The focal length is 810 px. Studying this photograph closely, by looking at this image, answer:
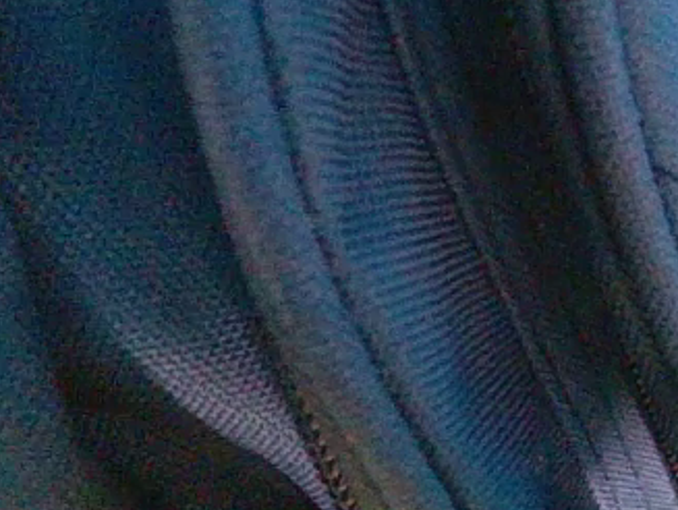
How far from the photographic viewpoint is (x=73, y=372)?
0.290 ft

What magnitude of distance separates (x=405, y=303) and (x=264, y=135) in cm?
2.2

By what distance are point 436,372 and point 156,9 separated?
45 millimetres

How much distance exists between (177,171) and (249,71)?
0.014 meters

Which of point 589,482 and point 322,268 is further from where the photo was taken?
point 589,482

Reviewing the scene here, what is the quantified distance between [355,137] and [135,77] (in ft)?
0.069

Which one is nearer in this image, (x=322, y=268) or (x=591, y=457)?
(x=322, y=268)

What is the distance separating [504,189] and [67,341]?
0.048 meters

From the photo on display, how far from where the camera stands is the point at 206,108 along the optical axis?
0.073m

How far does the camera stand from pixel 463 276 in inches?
3.44

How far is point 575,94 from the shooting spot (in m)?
0.077

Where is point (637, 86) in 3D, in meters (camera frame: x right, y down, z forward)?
(0.029, -0.017, 0.077)

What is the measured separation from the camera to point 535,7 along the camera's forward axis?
0.247 feet

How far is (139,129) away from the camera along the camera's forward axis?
8.0cm

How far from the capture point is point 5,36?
80mm

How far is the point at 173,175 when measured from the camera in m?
0.080

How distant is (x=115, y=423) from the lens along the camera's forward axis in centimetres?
9.0

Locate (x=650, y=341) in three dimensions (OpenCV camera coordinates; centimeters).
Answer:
(3.6, 1.0, 9.0)

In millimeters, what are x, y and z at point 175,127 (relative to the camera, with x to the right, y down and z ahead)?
(-15, -12, 79)
